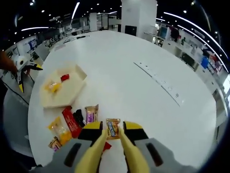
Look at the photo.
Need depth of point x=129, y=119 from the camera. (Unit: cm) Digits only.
18.0
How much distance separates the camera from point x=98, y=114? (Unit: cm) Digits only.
19.0
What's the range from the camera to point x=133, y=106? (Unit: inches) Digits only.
8.1
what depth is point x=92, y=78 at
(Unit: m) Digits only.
0.278
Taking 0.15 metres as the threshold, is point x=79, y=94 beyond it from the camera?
Yes.
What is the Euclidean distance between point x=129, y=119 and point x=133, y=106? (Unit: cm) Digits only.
4.2
